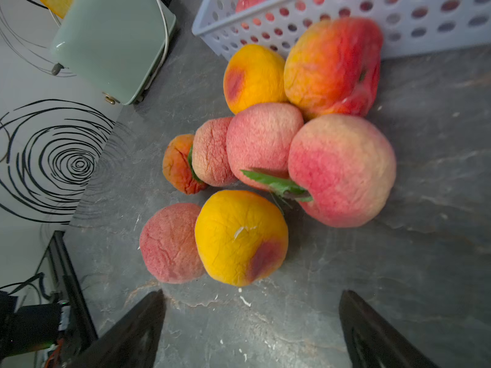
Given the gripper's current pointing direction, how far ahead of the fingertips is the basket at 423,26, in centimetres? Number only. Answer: 10.8
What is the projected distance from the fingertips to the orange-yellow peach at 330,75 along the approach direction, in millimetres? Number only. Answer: 86
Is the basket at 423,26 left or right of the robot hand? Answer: right
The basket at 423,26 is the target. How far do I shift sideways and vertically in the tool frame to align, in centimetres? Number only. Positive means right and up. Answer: 11.5, 11.5
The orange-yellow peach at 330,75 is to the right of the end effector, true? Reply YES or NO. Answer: YES
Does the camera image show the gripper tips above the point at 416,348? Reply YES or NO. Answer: YES
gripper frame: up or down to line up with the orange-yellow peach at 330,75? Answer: up
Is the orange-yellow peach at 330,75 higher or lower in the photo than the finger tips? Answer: higher
